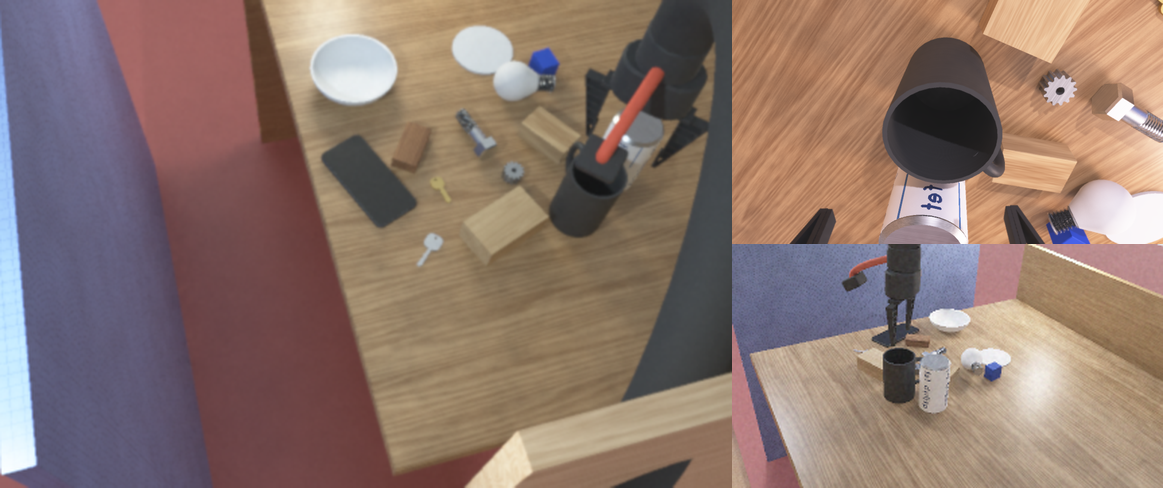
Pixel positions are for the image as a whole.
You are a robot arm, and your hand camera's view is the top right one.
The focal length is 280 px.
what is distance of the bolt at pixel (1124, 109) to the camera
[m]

0.241

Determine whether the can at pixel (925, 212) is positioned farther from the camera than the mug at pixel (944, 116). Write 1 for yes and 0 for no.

0

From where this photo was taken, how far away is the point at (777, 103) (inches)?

11.1

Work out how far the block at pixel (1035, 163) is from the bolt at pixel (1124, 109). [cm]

9.0

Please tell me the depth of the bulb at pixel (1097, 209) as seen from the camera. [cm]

28.2

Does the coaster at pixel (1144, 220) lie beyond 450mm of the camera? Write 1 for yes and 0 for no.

0

